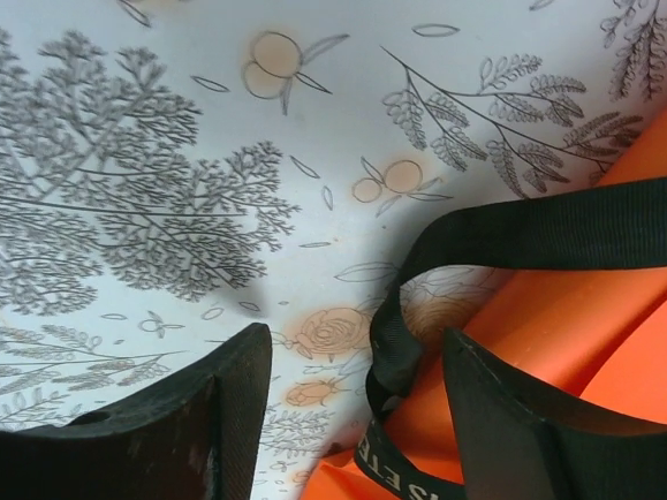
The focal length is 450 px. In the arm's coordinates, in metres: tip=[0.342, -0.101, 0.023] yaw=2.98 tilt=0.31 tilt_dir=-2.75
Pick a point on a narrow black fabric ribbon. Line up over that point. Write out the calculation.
Narrow black fabric ribbon: at (664, 221)
Spot straight below the gripper: (344, 303)
Offset right in the picture ~ 0.074 m
Offset up in the picture ~ 0.048 m
Picture right, in the arm's axes = (cos(yaw), sin(yaw)) = (cos(2.98), sin(2.98)) = (-0.987, 0.161)
Picture up, in the arm's axes = (-sin(yaw), cos(yaw)) = (-0.161, -0.987)
Move = offset right * picture right + offset up * picture up = 0.074 * (-0.987, 0.161) + 0.048 * (-0.161, -0.987) = (-0.081, -0.035) m
New position = tip + move = (0.342, -0.101) + (-0.081, -0.035) = (0.261, -0.136) m
Distance to move = sqrt((-0.081)**2 + (-0.035)**2) = 0.088 m
Lined up to begin with (within 0.02 m)? 0.088 >= 0.02, so no
